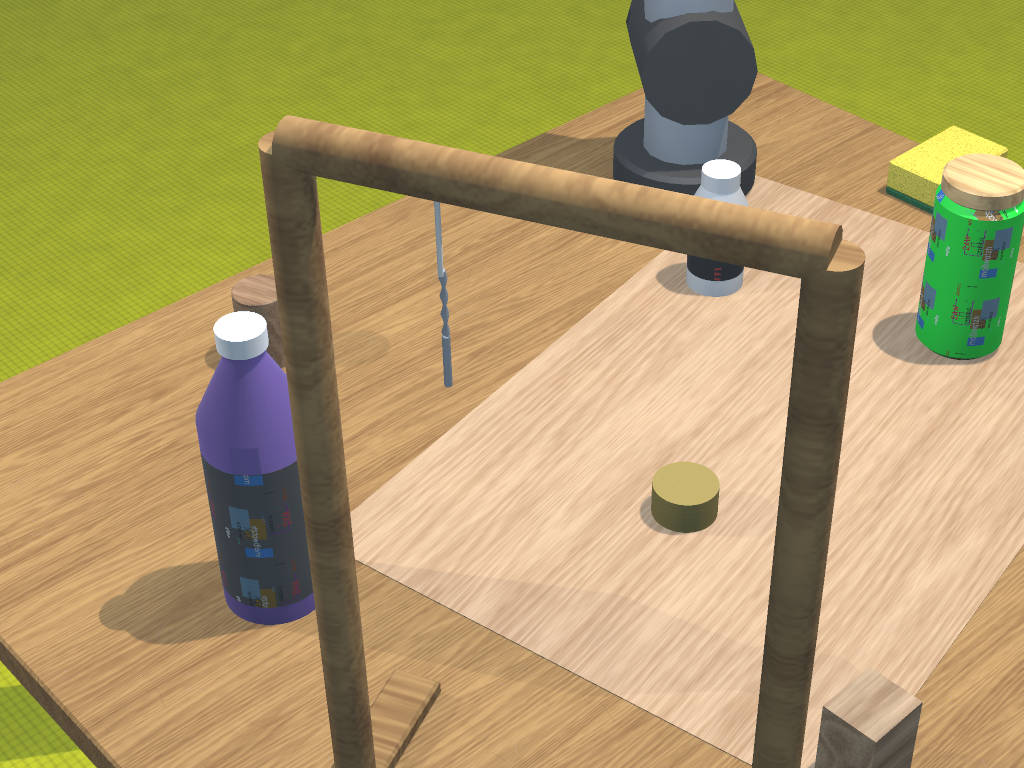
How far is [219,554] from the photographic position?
1.059 meters

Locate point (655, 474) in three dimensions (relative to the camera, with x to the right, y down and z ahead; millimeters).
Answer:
(96, 61, 1142)

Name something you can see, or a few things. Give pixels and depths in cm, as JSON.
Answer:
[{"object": "bottle", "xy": [254, 477], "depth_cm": 99.9}, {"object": "cap", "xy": [685, 497], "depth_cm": 112.3}]

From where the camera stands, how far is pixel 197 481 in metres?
1.184

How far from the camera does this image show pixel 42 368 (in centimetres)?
129.3

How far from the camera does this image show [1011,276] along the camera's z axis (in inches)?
48.84

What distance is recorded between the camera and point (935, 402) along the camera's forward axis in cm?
123.8

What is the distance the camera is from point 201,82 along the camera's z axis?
358.8 centimetres

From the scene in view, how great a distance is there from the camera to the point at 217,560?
1.120m

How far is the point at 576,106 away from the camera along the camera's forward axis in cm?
347.4

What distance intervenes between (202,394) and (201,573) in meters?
0.193

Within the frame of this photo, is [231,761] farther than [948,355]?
No

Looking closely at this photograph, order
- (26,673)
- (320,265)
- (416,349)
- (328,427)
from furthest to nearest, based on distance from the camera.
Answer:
(416,349)
(26,673)
(328,427)
(320,265)

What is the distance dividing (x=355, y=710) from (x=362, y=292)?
51.4 cm

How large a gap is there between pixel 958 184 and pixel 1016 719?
39.2 cm

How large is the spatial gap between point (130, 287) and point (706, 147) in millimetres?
1746

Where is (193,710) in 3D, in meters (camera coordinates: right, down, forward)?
(-0.190, 0.195, 1.017)
